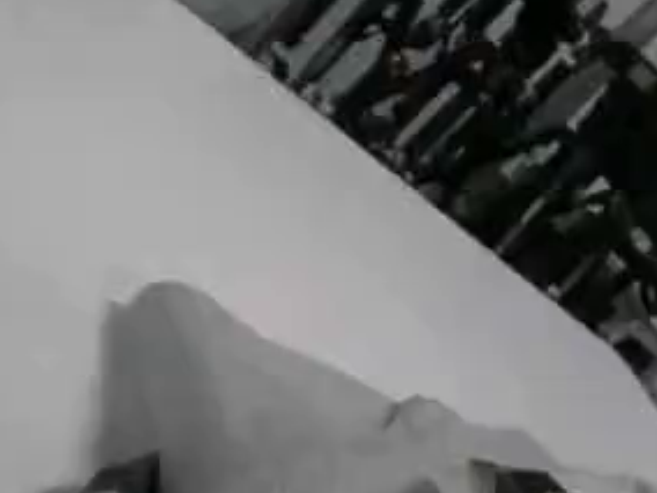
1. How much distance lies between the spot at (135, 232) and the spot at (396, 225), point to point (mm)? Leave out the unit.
313
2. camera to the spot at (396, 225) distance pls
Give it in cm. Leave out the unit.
59.5
